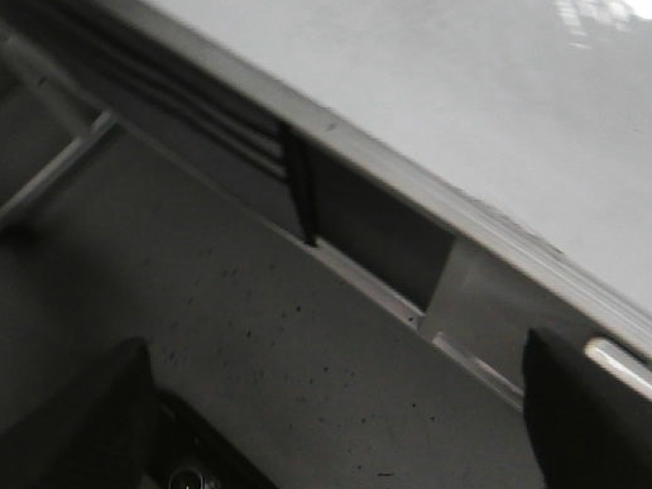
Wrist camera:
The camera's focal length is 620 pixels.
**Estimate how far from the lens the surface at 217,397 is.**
Roughly 111.3 cm.

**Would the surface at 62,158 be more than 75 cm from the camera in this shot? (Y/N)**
Y.

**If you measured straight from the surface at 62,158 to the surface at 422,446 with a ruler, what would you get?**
Roughly 85.5 cm.

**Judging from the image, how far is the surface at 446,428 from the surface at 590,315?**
Roughly 82.8 cm.

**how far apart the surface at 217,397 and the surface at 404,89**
Roughly 90.8 cm.

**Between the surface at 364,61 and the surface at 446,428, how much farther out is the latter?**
Roughly 76.1 cm.

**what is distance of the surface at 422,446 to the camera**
Roughly 106.4 cm.

